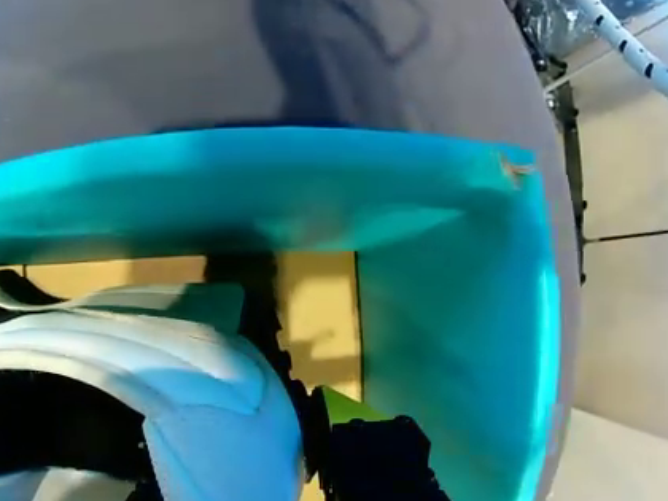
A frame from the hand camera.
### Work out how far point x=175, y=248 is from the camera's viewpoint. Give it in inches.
5.8 inches

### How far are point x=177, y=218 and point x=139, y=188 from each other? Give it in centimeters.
3.2 centimeters

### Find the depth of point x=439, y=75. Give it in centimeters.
23.9 centimeters

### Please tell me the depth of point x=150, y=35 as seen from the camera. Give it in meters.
0.183 meters

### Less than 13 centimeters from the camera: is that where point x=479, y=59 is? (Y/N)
N

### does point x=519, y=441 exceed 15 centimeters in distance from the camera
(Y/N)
N

